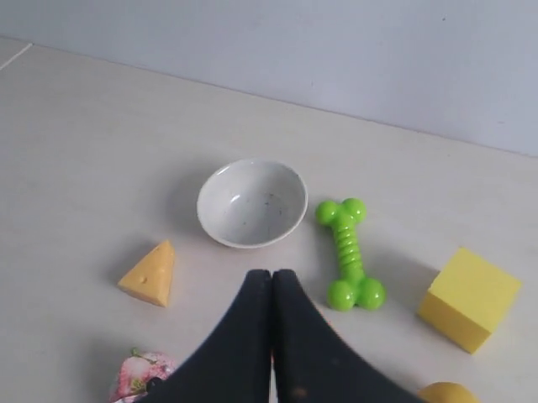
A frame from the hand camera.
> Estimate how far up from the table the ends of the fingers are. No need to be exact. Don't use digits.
Thirty-two centimetres
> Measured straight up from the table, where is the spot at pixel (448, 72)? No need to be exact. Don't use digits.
Eleven centimetres
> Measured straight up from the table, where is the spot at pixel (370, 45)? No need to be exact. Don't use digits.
Thirteen centimetres
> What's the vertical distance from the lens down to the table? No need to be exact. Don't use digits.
Forty-three centimetres
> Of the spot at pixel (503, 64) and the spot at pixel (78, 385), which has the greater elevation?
The spot at pixel (503, 64)
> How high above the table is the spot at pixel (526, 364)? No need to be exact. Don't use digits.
Zero centimetres
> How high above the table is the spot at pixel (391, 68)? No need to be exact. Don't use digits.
Ten centimetres
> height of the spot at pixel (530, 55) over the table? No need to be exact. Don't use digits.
Fifteen centimetres
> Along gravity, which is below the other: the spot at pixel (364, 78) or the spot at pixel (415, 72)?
The spot at pixel (364, 78)
